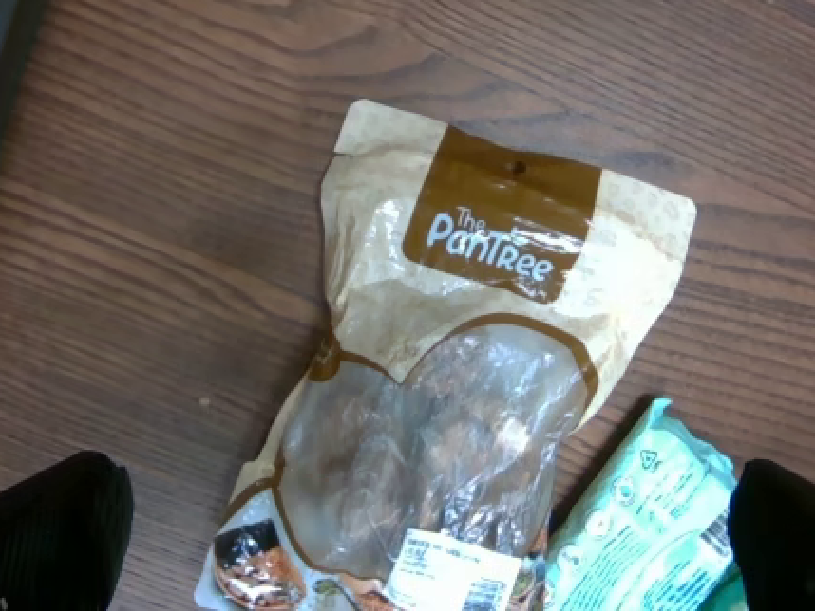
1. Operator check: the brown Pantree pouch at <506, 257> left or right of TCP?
Right.
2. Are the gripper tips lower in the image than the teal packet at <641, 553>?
No.
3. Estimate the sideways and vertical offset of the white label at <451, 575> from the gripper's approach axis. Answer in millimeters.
Right: 12 millimeters and down: 148 millimeters.
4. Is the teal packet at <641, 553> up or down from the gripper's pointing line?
Down.
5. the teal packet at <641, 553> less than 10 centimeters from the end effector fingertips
No.
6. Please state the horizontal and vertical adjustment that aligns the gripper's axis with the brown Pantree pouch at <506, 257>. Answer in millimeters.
Right: 35 millimeters and down: 33 millimeters.
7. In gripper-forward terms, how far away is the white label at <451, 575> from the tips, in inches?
About 3.9 inches.
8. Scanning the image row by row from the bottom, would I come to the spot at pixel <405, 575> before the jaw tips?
Yes.
